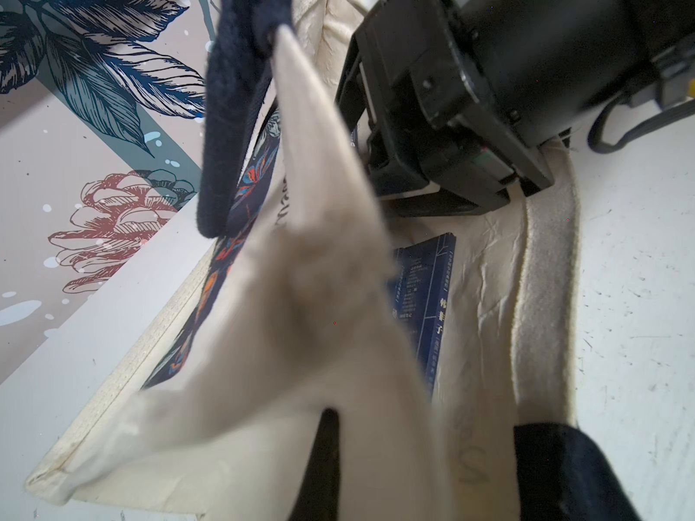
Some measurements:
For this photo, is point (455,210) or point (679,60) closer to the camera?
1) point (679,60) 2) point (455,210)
1
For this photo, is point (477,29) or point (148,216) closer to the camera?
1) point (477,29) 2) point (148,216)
1
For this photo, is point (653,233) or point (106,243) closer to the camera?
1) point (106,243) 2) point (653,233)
2
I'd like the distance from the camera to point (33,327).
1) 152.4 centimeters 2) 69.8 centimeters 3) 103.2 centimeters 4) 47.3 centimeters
4
